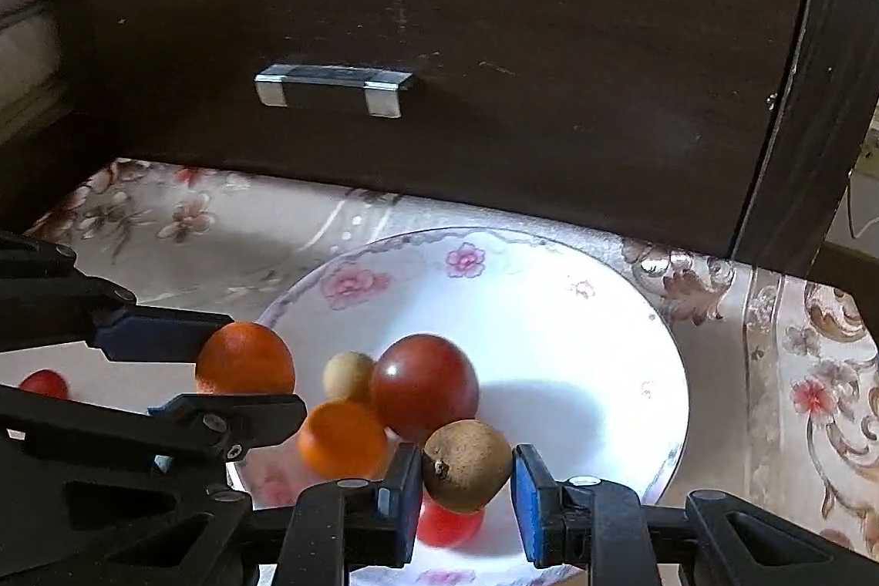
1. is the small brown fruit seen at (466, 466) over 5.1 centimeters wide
no
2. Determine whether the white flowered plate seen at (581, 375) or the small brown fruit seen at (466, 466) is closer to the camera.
The small brown fruit is nearer the lens.
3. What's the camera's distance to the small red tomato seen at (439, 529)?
Maybe 18.3 centimeters.
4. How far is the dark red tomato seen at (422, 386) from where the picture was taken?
The dark red tomato seen at (422, 386) sits about 20.8 centimeters away.
